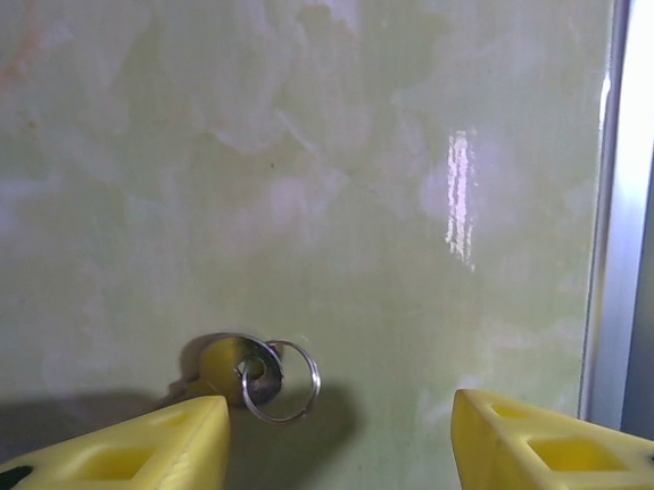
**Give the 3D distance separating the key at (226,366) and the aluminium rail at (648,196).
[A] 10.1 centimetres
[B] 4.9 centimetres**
A

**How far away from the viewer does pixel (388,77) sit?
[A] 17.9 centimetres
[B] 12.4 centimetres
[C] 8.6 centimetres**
C

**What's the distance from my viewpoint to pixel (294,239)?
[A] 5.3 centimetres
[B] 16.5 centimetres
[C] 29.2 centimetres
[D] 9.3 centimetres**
D

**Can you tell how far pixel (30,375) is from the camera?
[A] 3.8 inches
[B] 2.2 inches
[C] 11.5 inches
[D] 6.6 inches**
A

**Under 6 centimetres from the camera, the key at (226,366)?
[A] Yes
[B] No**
B

